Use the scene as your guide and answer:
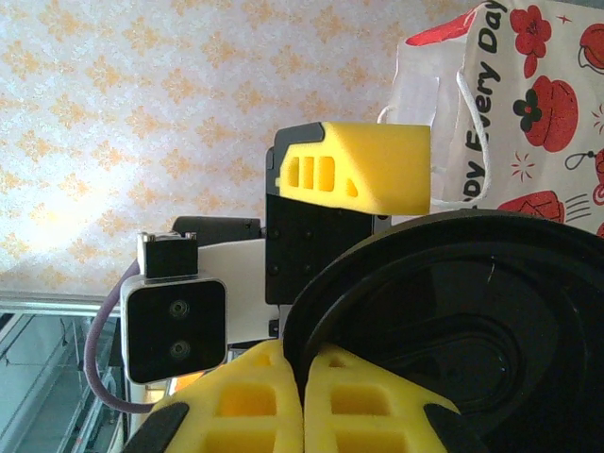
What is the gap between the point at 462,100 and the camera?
25.5cm

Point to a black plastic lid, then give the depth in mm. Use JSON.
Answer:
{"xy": [472, 321], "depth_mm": 97}

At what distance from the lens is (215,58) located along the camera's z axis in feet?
2.090

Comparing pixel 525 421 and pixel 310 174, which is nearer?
pixel 525 421

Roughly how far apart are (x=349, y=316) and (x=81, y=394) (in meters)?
4.809

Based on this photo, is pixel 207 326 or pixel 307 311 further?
pixel 207 326

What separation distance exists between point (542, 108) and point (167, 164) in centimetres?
61.7

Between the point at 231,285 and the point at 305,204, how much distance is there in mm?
54

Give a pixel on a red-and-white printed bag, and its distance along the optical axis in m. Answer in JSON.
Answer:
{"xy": [528, 114], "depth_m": 0.270}

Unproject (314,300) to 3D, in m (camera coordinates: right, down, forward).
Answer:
(0.002, 0.017, 0.081)

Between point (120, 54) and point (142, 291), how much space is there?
2.001 feet

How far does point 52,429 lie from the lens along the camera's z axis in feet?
11.839

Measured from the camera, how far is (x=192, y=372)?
0.530 feet

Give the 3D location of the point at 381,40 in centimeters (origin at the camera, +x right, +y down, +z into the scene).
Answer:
(13.7, -33.2, 66.4)

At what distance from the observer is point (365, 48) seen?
0.666m

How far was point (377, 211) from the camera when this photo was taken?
9.4 cm

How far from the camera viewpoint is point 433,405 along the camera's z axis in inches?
2.47

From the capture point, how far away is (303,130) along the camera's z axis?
4.98 inches
